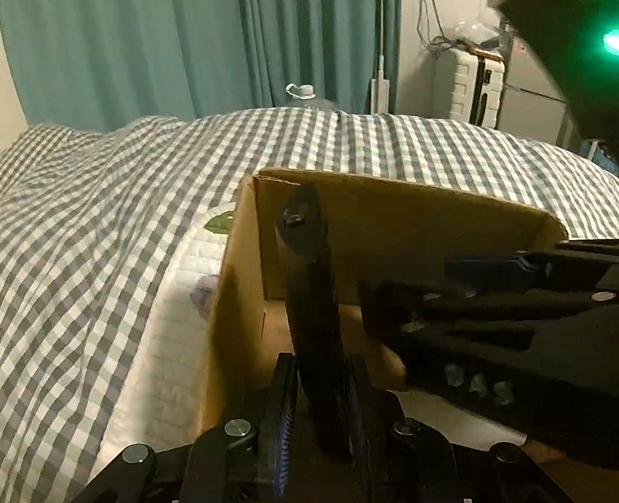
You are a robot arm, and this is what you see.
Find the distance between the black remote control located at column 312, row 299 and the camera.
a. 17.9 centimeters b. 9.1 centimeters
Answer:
b
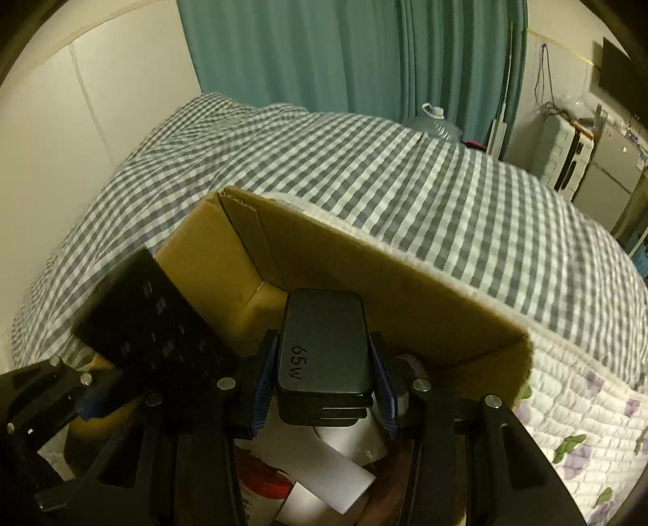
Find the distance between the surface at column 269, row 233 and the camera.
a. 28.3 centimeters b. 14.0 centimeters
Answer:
b
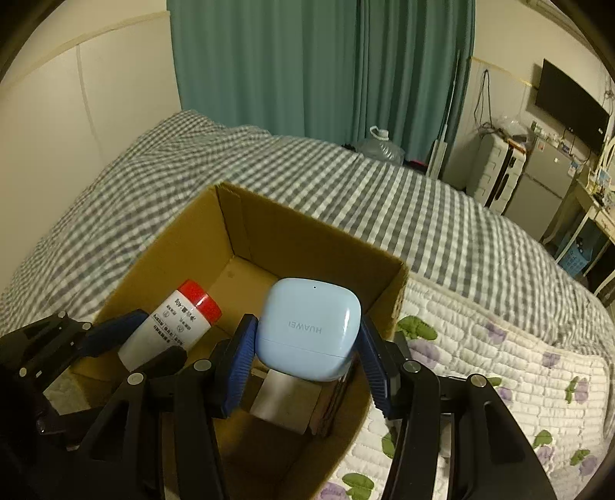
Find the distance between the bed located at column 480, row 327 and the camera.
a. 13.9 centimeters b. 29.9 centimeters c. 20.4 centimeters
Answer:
c
